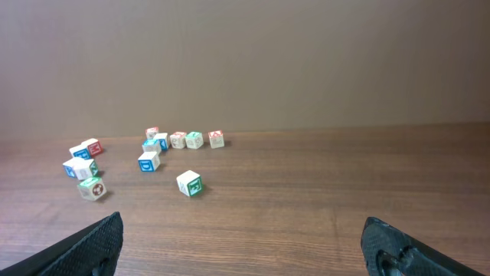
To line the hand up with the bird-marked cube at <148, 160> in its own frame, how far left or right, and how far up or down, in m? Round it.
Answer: 0.19 m to the left / 0.18 m down.
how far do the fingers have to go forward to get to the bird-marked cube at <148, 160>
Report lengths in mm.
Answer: ~364 mm.
